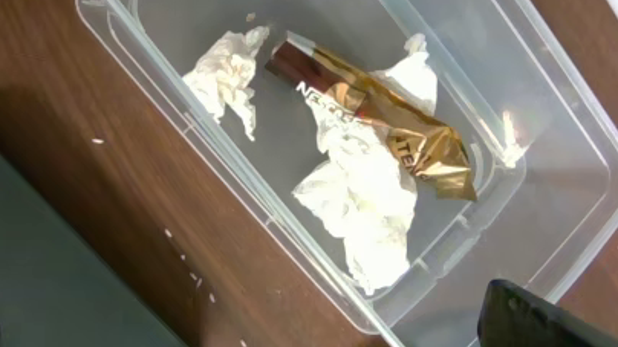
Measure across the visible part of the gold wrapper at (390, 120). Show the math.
Real size ~ 15.4 cm
Edges: (287, 43), (472, 181)
Size in the image = sqrt((472 - 287)**2 + (181 - 43)**2) = 231 px
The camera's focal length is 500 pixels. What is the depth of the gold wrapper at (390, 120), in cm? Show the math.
Distance = focal length * real size / size in the image = 500 * 15.4 / 231 = 33.3 cm
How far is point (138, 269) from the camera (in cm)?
33.1
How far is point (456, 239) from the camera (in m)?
0.377
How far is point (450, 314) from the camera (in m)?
0.330
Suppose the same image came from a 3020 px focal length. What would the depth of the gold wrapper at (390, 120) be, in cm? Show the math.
Distance = focal length * real size / size in the image = 3020 * 15.4 / 231 = 201.3 cm
